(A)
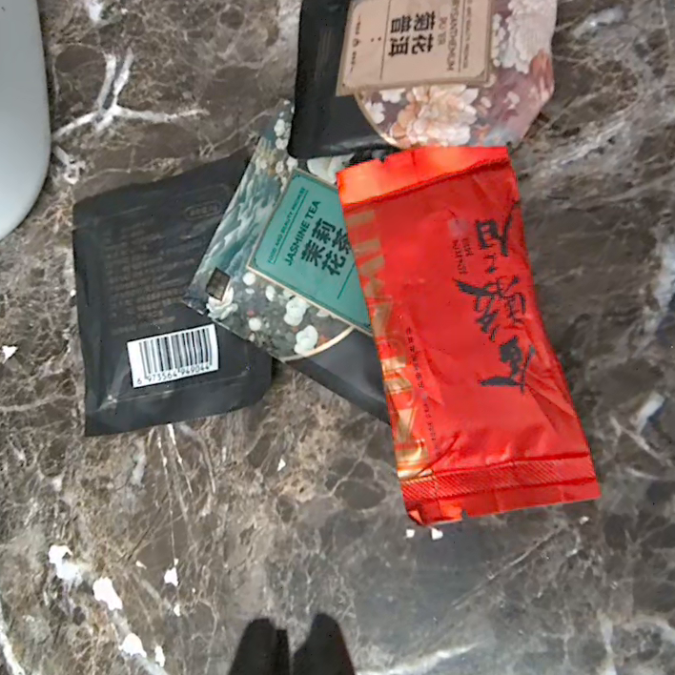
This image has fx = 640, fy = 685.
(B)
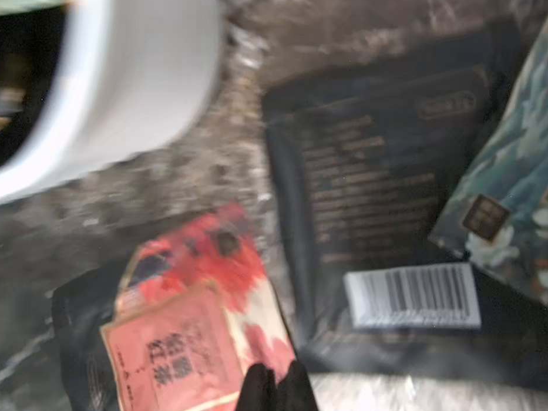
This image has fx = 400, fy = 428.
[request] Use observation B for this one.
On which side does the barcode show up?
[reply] right
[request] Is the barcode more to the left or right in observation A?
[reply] left
